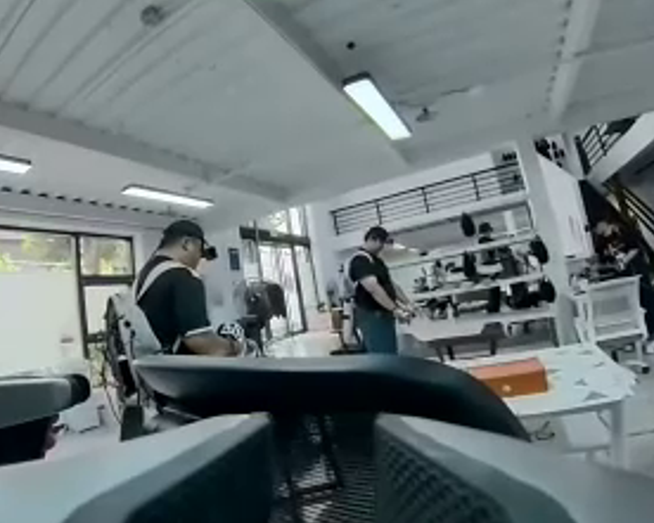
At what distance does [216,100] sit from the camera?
2.731 metres

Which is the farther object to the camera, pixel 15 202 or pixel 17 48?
pixel 15 202

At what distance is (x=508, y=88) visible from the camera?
3178 mm

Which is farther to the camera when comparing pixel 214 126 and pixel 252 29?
pixel 214 126

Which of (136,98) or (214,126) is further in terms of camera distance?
(214,126)

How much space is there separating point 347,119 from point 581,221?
4248 millimetres

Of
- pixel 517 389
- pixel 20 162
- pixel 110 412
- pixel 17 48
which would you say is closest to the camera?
pixel 517 389

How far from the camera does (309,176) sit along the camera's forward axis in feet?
16.303

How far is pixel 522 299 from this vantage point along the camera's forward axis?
4222 mm

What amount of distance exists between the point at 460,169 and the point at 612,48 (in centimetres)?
288.7

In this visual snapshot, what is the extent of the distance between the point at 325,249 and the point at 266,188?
1.373 m

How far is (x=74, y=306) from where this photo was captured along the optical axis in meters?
4.292

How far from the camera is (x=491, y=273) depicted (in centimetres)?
373.8

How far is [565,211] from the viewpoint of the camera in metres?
5.095

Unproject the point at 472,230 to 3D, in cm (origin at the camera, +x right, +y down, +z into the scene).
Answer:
(158.1, -32.7, 369.9)

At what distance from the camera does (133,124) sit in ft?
9.116

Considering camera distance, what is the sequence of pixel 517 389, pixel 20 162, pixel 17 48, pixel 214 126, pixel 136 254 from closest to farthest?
pixel 517 389
pixel 17 48
pixel 20 162
pixel 214 126
pixel 136 254

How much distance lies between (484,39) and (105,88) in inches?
115.46

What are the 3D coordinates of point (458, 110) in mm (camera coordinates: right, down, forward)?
(1431, -1636, 3547)

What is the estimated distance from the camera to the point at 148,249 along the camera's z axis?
5.297 meters

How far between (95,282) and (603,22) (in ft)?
21.355

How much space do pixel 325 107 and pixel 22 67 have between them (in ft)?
8.120

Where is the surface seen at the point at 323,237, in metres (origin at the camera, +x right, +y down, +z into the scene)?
(-0.055, -0.373, 5.587)
